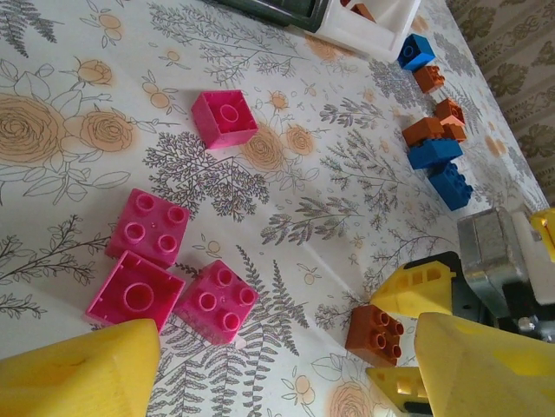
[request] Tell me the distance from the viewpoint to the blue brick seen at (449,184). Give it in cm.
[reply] The blue brick seen at (449,184) appears at a camera distance of 37.3 cm.
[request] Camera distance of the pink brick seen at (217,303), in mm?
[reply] The range from the camera to the pink brick seen at (217,303) is 174 mm.
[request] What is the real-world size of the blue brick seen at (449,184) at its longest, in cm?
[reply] A ruler laid along the blue brick seen at (449,184) would read about 5.2 cm.
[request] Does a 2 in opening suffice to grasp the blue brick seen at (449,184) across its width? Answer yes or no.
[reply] yes
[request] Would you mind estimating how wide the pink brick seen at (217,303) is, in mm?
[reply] A gripper closing on the pink brick seen at (217,303) needs an opening of about 33 mm.
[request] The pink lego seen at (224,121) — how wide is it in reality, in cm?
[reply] A grasp on the pink lego seen at (224,121) requires a jaw opening of about 3.7 cm.
